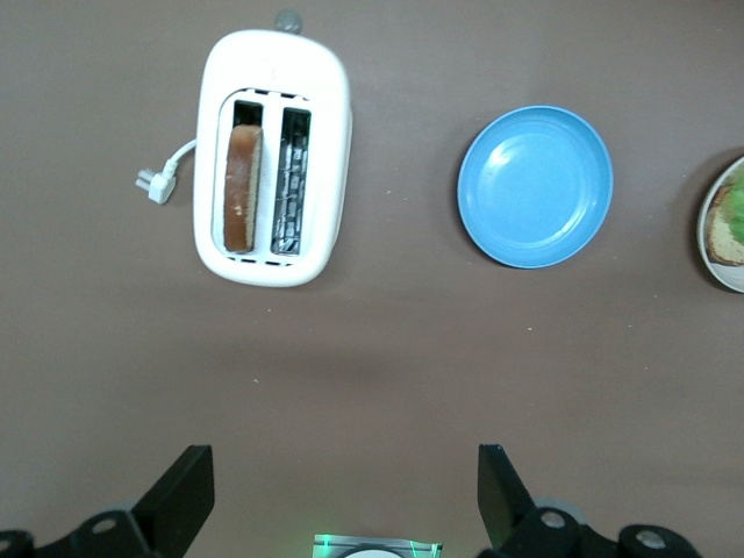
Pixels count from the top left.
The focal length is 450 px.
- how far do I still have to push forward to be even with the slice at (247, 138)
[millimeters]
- approx. 196 mm
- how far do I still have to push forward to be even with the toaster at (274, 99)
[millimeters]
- approx. 239 mm
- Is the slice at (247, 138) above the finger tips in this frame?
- yes
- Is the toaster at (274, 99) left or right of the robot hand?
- left
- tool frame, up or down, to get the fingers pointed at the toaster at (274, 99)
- up
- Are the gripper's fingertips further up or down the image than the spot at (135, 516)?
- up
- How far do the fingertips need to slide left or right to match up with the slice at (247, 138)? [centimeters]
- left by 8.9 cm
